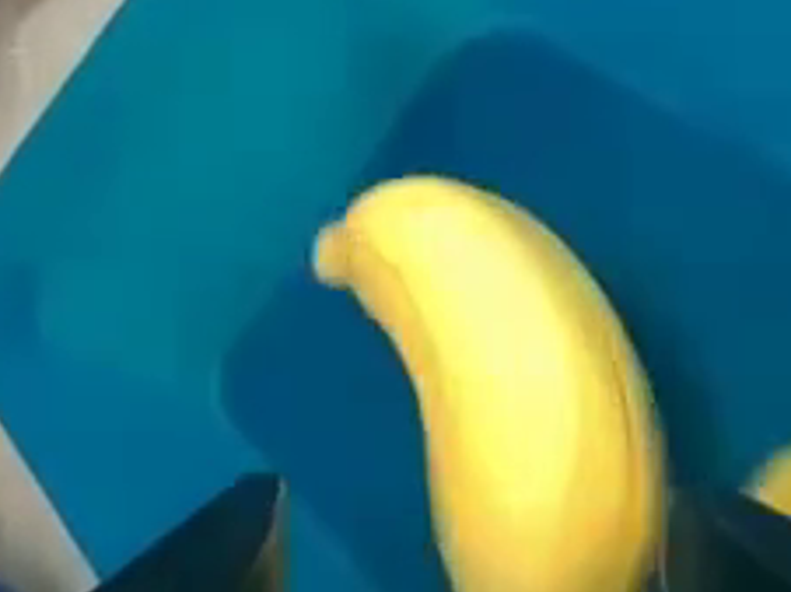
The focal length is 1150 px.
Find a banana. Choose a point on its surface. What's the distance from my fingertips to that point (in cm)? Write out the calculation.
Where the fingertips would meet: pixel (507, 522), depth ~ 10.9 cm
Banana: pixel (477, 292), depth ~ 18.7 cm
Ahead = object depth - fingertip depth = 18.7 - 10.9 = 7.8 cm
Right of the fingertips ~ 0.3 cm
Down from the fingertips ~ -2.4 cm
Distance = sqrt(ahead**2 + right**2 + down**2) = sqrt(7.8**2 + 0.3**2 + (-2.4)**2) = 8.2 cm
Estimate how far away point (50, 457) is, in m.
0.190
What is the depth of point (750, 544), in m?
0.088
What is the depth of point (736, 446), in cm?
18.9
